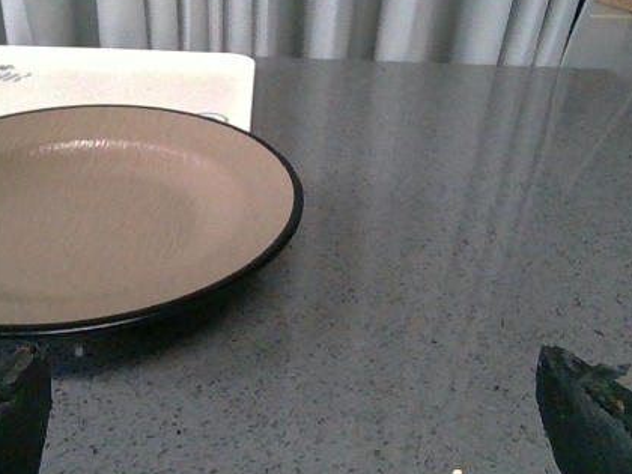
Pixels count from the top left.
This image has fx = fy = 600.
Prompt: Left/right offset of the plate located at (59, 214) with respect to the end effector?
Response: 10.7 cm left

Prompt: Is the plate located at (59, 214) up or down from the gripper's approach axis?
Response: down

